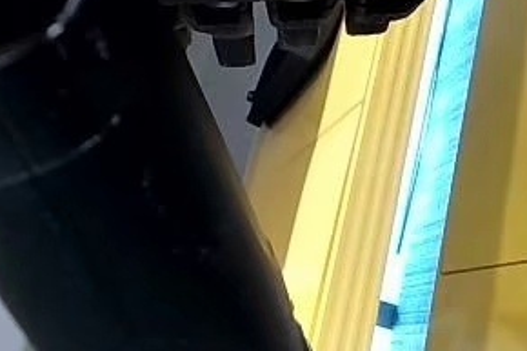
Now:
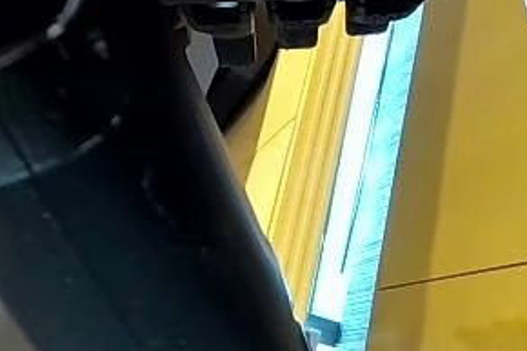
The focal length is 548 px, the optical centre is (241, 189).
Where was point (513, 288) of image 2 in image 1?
out of view
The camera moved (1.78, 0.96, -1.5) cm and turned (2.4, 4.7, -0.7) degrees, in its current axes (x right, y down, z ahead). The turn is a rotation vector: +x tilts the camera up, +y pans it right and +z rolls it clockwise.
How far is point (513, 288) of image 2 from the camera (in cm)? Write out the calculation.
Match in image 1: out of view, so can't triangulate
Depth by eye ~ 67.4 cm
